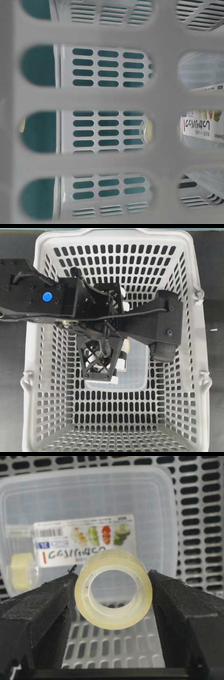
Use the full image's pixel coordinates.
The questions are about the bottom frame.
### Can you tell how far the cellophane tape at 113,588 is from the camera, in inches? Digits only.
14.1

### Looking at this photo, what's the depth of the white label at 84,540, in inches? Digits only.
13.5

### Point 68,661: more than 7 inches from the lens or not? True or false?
true

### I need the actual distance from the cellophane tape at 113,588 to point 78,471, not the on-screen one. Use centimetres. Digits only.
14.0

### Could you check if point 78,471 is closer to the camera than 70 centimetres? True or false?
true

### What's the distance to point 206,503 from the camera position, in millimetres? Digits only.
403

